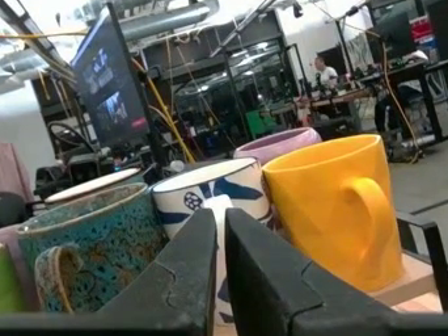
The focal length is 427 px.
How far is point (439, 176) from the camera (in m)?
3.74
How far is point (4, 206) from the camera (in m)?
3.49
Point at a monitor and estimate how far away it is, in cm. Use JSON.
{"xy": [110, 77], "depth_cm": 133.1}
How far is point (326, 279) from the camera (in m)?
0.07
